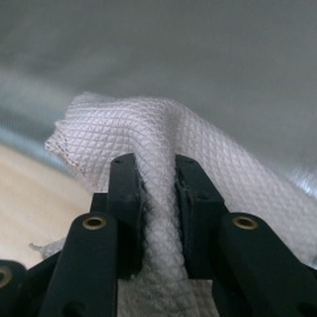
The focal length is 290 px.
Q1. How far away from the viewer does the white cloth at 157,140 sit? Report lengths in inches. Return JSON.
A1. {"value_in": 4.0}

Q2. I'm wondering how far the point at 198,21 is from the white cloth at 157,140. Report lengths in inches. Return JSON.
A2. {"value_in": 5.1}

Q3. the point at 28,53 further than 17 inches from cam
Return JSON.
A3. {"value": false}

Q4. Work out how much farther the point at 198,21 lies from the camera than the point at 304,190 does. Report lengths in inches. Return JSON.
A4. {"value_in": 2.9}

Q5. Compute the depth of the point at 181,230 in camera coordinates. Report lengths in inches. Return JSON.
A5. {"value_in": 3.2}

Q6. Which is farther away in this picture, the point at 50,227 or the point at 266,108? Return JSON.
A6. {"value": "point at 266,108"}

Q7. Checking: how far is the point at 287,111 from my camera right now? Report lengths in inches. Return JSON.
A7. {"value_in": 6.0}

